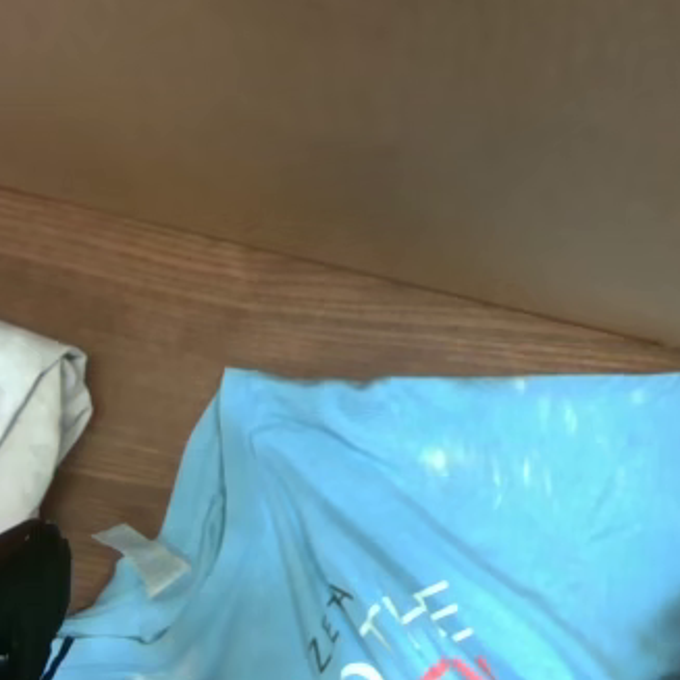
With respect to the white tag at (157, 564), does a rightward slide of the gripper in the camera image move it toward it or away from it?
A: toward it
B: away from it
-> B
Which side of the frame, left or right, is free of the blue fabric at (448, 535)?
A: left
B: right
-> A
